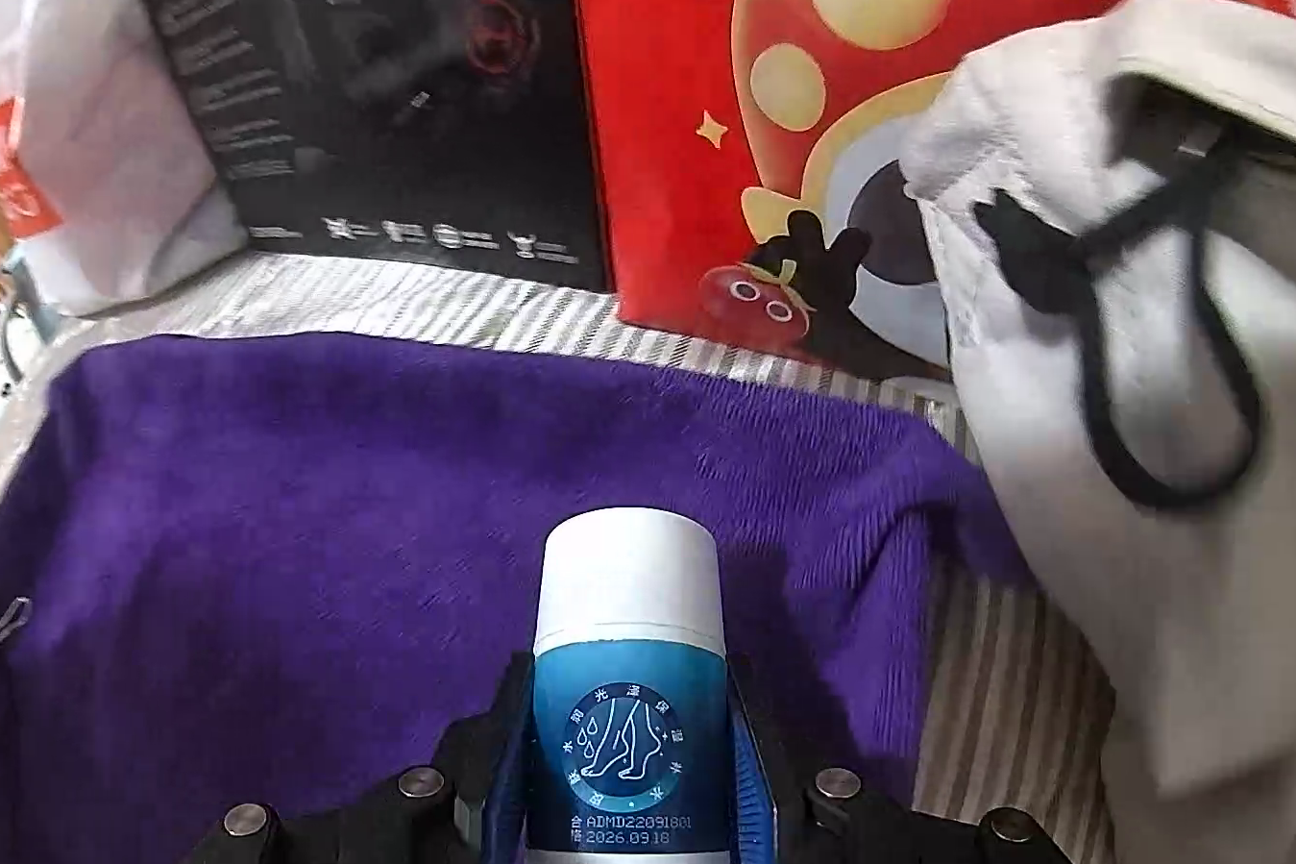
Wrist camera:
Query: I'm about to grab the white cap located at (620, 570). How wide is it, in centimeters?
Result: 3.2
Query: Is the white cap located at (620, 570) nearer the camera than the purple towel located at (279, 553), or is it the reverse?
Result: white cap
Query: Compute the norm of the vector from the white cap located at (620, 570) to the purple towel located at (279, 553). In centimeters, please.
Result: 11.7
